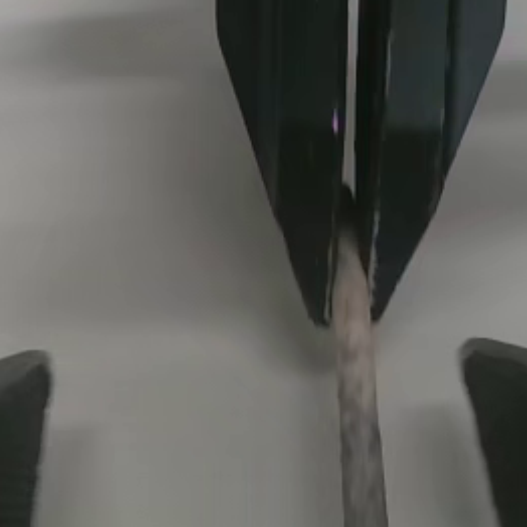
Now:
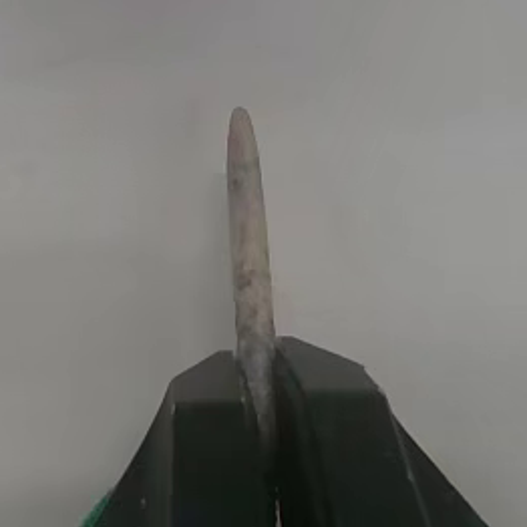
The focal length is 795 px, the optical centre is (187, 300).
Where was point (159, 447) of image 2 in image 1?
on the gripper
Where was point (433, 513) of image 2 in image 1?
on the gripper
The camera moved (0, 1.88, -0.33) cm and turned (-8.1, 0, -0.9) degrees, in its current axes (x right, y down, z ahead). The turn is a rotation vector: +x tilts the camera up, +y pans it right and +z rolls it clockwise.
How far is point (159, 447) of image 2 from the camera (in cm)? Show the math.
In image 1: it moves with the camera, so can't triangulate
Depth by eye ≈ 7.2 cm
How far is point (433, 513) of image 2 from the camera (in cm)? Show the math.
In image 1: it moves with the camera, so can't triangulate
Depth by eye ≈ 6.6 cm
